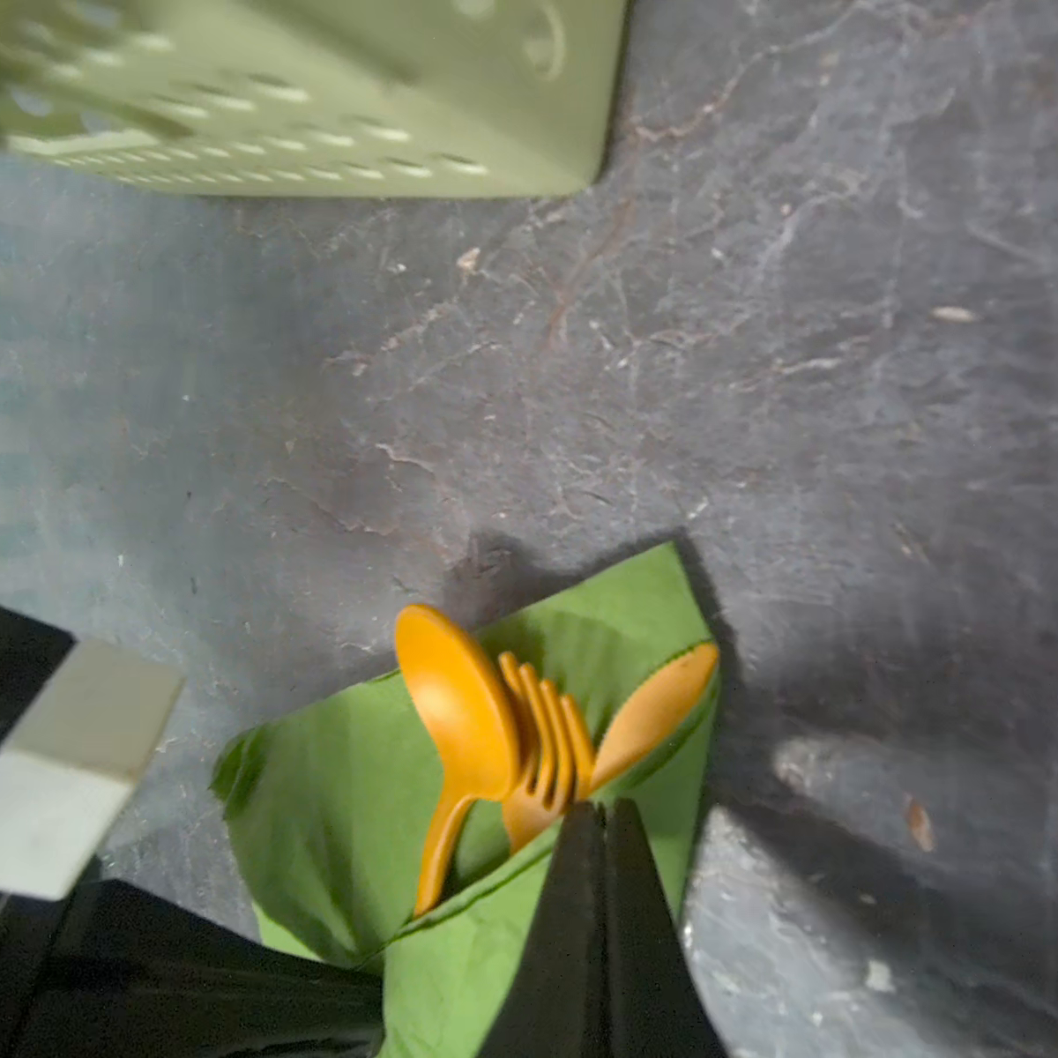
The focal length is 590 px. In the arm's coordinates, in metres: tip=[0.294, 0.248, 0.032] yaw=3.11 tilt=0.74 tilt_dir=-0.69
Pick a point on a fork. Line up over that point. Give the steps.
Fork: pixel (538, 804)
Where the gripper would land: (665, 790)
Gap right in the image ≈ -0.022 m
Gap up in the image ≈ -0.004 m
Image right, in the arm's axes = (cos(yaw), sin(yaw)) = (cos(3.11), sin(3.11)) = (-1.000, 0.032)
Image up, in the arm's axes = (-sin(yaw), cos(yaw)) = (-0.032, -1.000)
Move = gap right * image right + gap up * image up = -0.022 * (-1.000, 0.032) + (-0.004) * (-0.032, -1.000) = (0.022, 0.003) m
New position = tip + move = (0.294, 0.248) + (0.022, 0.003) = (0.316, 0.251) m
Length of the move = sqrt(0.022^2 + 0.003^2) = 0.022 m
Lined up already (within 0.02 m)? 0.022 >= 0.02, so no
